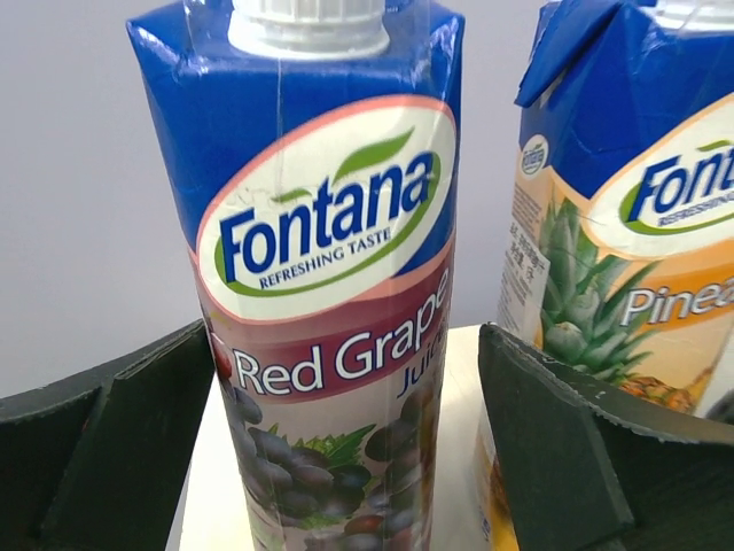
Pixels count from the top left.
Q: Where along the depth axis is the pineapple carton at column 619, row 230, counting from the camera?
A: about 12.1 cm
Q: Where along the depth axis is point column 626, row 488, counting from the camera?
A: about 6.4 cm
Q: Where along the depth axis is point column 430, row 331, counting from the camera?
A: about 11.2 cm
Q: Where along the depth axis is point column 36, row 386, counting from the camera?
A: about 30.1 cm
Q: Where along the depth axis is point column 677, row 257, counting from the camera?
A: about 12.0 cm
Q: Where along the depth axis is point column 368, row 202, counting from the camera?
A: about 8.7 cm
